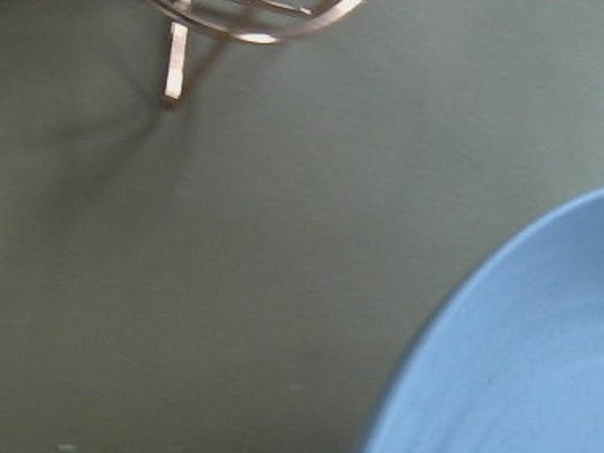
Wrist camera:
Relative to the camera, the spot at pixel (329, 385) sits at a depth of 10.4 inches.
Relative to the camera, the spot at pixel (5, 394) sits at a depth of 8.7 inches.
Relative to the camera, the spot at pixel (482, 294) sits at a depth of 7.1 inches.
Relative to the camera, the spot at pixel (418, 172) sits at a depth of 11.8 inches.
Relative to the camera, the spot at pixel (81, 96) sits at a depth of 9.8 inches.
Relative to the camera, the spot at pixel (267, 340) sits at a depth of 10.2 inches.
